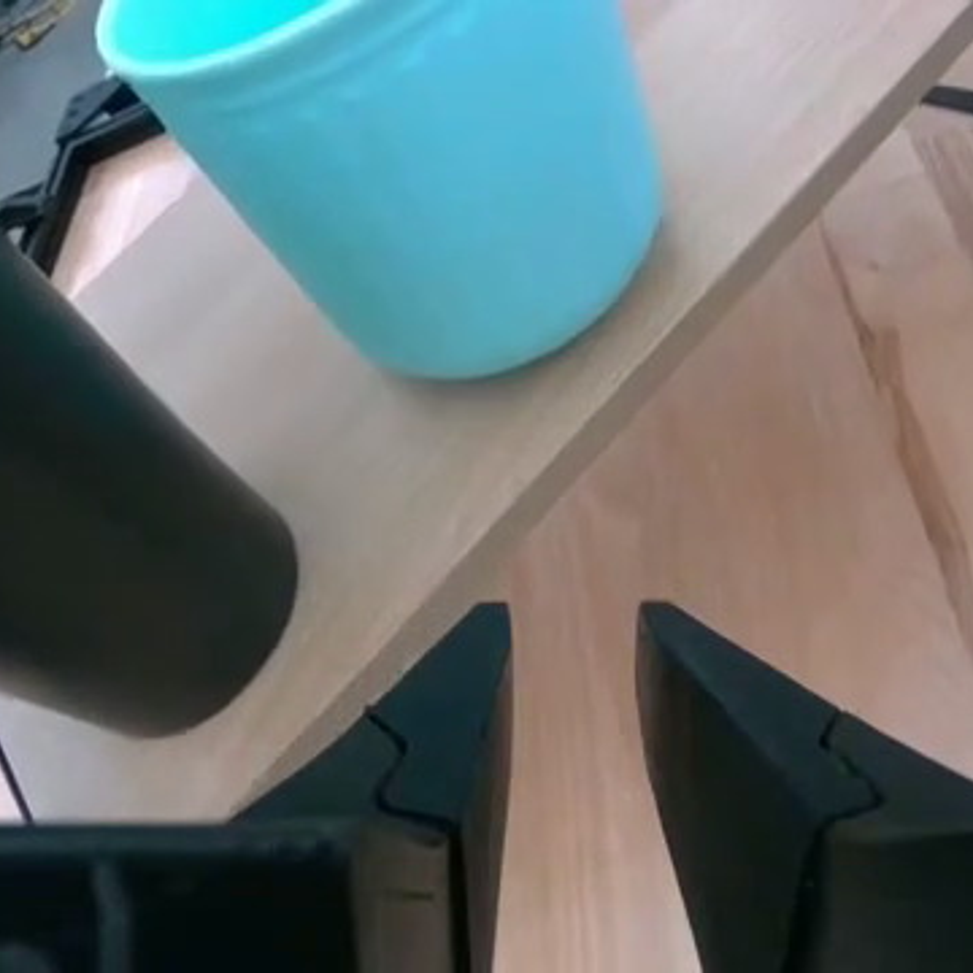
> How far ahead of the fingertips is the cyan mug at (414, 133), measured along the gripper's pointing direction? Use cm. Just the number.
5
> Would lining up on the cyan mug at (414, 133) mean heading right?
no
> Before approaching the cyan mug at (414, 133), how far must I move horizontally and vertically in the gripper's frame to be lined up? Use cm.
2 to the left, 6 up
